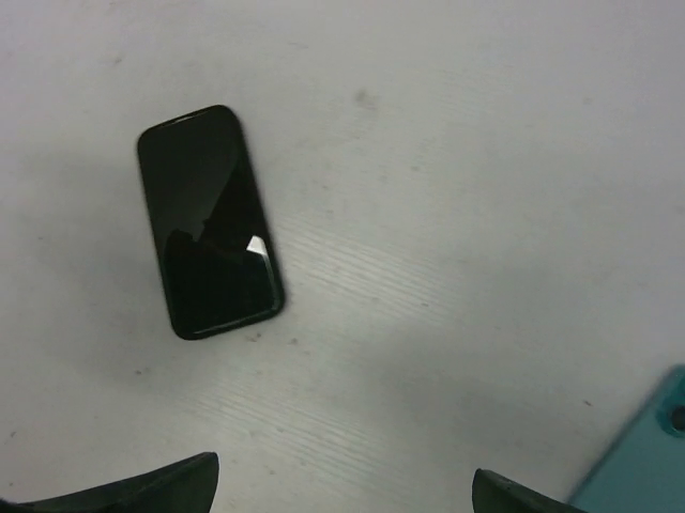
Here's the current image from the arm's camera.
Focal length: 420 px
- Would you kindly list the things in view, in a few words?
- Black phone, teal object with a dark circle, gripper fingertips, pale surface.
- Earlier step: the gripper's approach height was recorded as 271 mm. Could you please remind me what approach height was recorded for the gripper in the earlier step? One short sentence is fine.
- The recorded approach height was 271 mm.
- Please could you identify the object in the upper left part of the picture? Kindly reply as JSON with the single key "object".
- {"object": "phone"}
- Distance of the phone seen at (209, 219) from the lens, in inches? Format: JSON
- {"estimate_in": 9.9}
- Looking at this photo, what's the depth of the spot at pixel (670, 273), in inches? Format: JSON
- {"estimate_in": 9.0}
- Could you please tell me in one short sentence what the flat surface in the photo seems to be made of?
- It seems to be made of wood with a pale, whitish finish.
